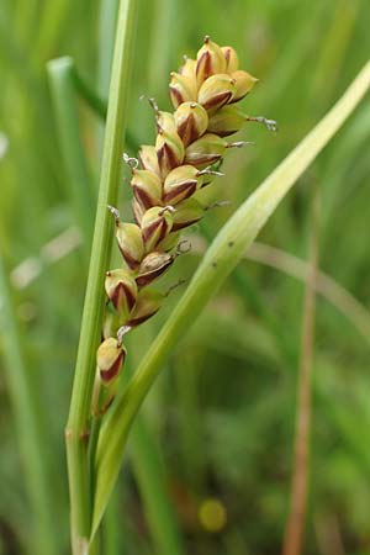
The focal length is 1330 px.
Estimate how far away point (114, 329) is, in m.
0.111
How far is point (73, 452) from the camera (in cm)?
11.2
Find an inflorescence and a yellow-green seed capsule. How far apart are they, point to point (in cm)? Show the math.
Inflorescence: pixel (170, 193), depth ≈ 10.3 cm
Yellow-green seed capsule: pixel (209, 61), depth ≈ 10.3 cm
Gap across the image ≈ 1.1 cm
Depth gap = 10.3 − 10.3 = 0.0 cm
Distance = √(gap across the image² + depth gap²) = √(1.1² + 0.0²) = 1.1 cm
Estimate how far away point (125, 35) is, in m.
0.106
